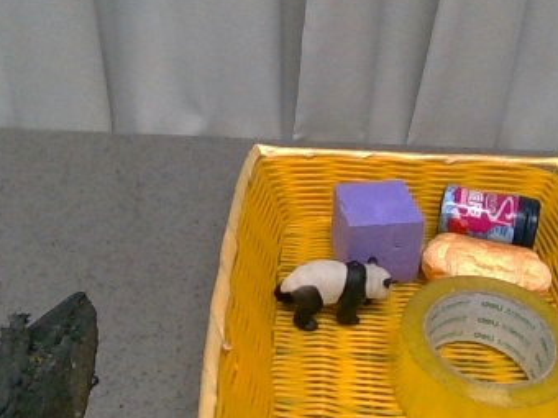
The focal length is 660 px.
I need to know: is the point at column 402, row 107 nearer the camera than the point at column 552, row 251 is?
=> no
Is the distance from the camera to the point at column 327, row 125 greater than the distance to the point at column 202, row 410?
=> yes
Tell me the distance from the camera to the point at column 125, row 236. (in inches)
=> Looks like 22.3 inches.
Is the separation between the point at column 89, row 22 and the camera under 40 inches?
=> yes
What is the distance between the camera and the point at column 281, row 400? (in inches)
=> The depth is 16.5 inches.
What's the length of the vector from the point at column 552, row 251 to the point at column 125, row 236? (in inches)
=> Around 14.1 inches, point to point.
